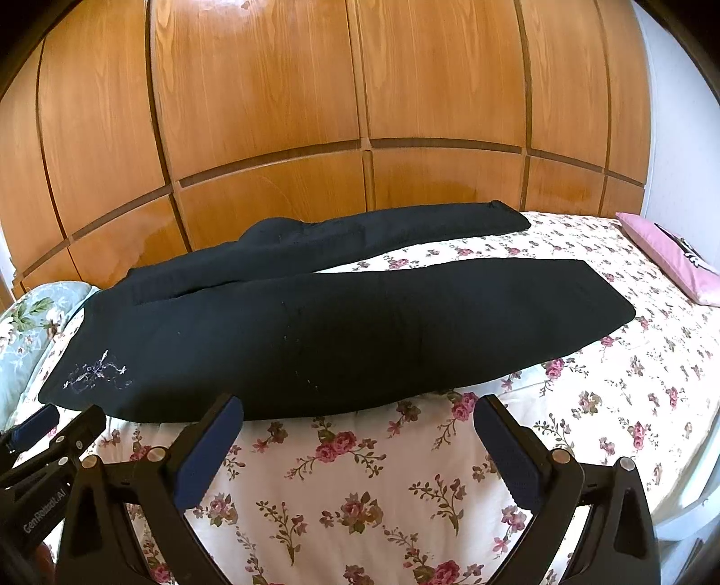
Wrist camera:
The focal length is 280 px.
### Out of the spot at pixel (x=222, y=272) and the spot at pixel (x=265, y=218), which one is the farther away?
The spot at pixel (x=265, y=218), it's more distant.

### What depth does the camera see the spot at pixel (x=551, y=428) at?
About 15.5 cm from the camera.

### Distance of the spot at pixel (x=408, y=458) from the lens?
16.2 cm or so.

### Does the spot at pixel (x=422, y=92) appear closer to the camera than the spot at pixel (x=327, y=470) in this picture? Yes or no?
No.

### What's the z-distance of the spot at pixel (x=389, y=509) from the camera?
13.5 cm.

